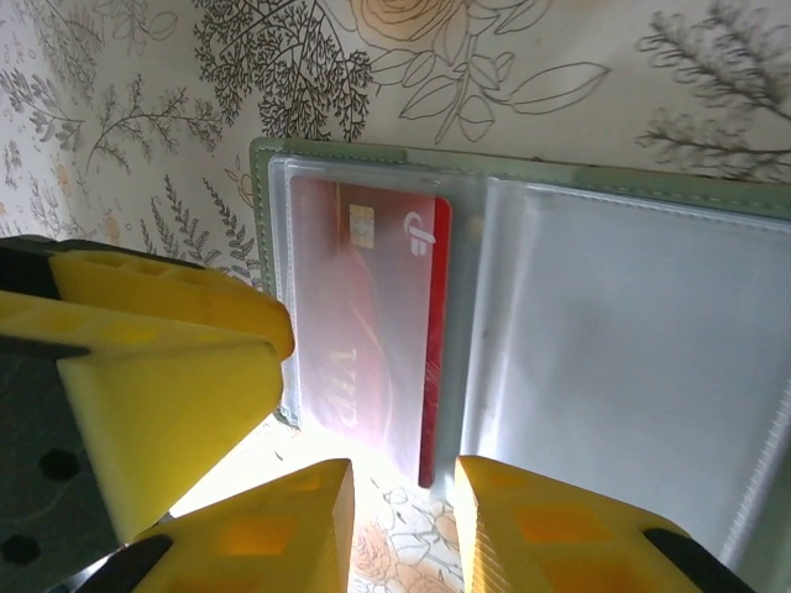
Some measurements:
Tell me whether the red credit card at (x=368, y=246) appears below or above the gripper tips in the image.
In the image, the red credit card at (x=368, y=246) is above the gripper tips.
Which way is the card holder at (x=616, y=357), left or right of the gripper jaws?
Hmm, right.
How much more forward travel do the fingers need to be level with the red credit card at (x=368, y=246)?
Something like 5.2cm.
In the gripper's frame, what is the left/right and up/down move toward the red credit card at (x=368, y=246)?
The gripper should go 0.9cm left and 2.9cm up.
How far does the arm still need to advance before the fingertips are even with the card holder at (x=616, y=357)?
About 1.6cm.
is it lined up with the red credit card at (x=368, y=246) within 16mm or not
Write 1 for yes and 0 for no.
0
